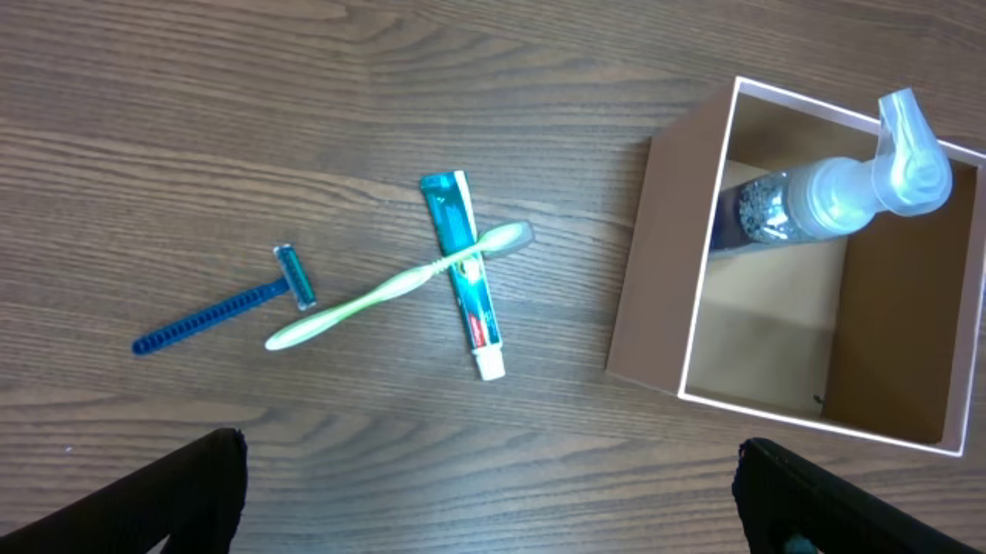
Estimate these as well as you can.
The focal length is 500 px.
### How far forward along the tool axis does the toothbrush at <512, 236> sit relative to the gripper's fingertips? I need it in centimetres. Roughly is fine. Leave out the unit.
25

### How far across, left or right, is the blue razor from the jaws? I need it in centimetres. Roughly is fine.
left: 20

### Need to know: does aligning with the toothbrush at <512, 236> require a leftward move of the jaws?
No

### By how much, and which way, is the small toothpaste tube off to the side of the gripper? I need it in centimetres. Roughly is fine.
left: 4

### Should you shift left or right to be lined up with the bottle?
right

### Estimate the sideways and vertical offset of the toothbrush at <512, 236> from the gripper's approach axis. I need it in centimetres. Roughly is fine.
right: 1, down: 5

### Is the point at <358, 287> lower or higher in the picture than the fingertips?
Higher

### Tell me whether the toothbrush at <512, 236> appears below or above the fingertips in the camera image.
Above

